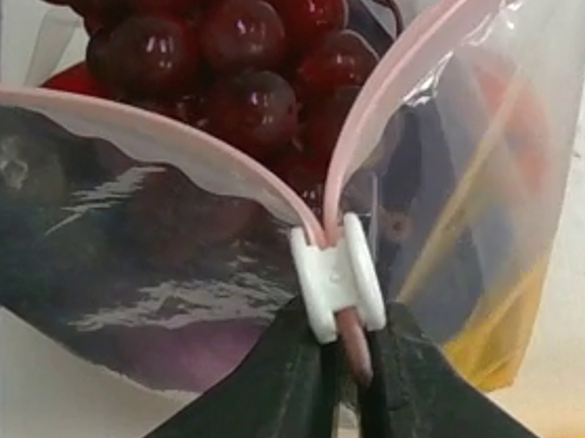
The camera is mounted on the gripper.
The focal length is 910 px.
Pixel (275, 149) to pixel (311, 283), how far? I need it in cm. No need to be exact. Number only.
8

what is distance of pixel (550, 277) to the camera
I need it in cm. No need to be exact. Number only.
45

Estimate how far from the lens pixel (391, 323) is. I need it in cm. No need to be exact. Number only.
13

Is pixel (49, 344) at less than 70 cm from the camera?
Yes.

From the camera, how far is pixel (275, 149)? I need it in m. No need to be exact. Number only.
0.20

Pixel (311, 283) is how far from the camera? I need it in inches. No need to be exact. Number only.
5

